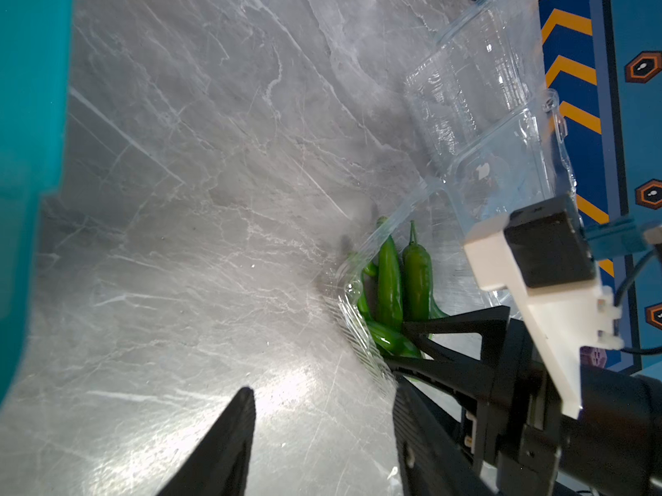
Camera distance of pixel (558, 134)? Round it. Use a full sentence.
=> Pixel (558, 134) lies at roughly 22 inches from the camera.
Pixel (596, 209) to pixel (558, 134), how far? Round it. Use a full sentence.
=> Pixel (596, 209) and pixel (558, 134) are 6 inches apart.
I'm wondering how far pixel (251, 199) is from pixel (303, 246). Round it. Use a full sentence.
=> The estimated distance from pixel (251, 199) to pixel (303, 246) is 2 inches.
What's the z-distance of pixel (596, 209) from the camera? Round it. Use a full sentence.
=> From the viewpoint of this photo, pixel (596, 209) is 21 inches away.
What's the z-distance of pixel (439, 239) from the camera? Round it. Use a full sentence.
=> The photo places pixel (439, 239) at a depth of 12 inches.
